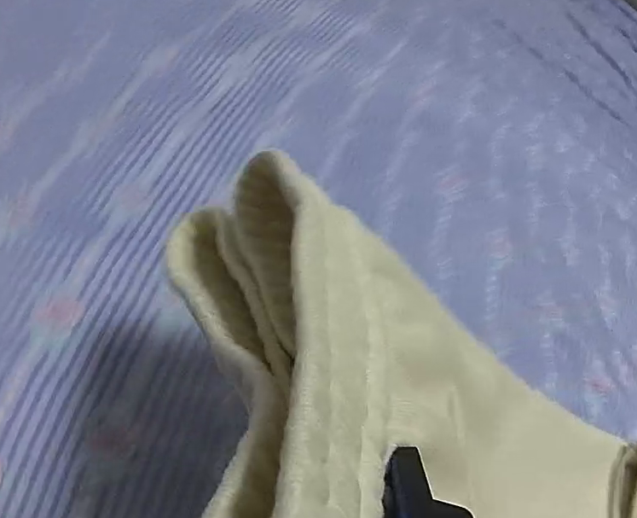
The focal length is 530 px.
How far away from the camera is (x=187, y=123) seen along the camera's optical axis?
0.951 ft

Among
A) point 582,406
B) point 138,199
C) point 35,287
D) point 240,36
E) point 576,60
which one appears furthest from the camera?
point 576,60

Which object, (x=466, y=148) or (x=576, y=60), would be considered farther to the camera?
(x=576, y=60)

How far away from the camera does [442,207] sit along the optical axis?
1.171ft

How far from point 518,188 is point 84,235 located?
0.363 meters

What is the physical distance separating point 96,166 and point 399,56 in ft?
1.148

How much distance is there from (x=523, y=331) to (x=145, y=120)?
261 millimetres

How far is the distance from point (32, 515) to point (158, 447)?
0.054 meters

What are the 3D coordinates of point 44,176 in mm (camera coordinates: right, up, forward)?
(-130, 43, 225)

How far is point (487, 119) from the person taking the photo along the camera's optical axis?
1.664 ft

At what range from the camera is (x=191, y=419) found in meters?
0.189

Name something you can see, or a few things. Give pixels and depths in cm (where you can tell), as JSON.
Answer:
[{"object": "bedspread", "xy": [2, 174], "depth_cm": 21.5}, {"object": "waistband", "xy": [292, 457]}]

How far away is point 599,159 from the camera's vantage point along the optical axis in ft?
2.219

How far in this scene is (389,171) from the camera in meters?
0.353

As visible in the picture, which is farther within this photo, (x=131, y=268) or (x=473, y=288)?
(x=473, y=288)

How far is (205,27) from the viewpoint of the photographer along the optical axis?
1.194 ft

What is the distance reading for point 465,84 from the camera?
54.0 cm

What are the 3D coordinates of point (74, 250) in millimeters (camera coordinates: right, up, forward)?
(-105, 6, 209)
